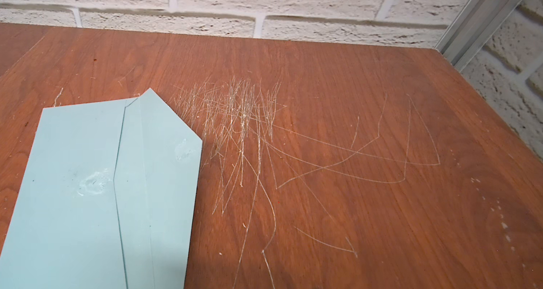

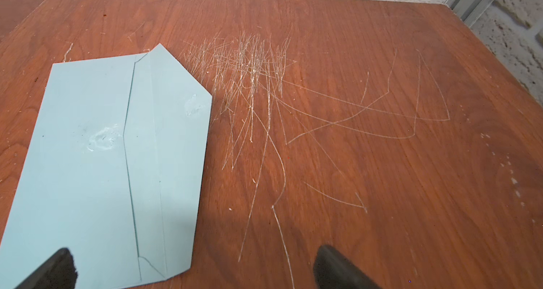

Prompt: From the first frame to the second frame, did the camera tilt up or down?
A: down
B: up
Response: A: down

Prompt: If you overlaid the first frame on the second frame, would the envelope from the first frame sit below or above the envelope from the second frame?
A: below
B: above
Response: A: below

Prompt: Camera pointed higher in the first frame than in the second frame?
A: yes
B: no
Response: A: yes

